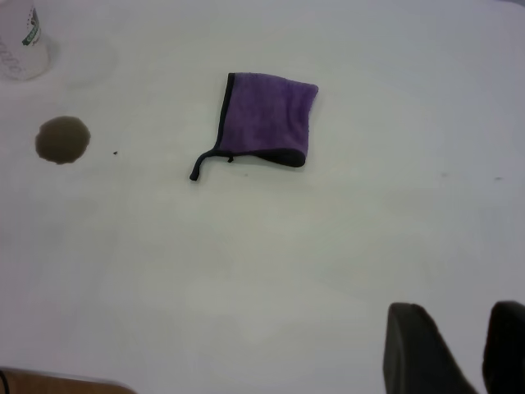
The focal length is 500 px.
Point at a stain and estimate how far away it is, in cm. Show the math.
Position in the image: (62, 139)
Edge pixels: (35, 140), (89, 140)
Apparent size = 89 − 35 = 54 px
Actual size ≈ 6.0 cm
Depth = focal length × actual size ÷ apparent size = 500 × 6.0 ÷ 54 = 55.6 cm
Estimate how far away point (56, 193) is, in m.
0.539
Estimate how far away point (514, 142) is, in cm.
58.5
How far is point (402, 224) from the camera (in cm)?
53.1
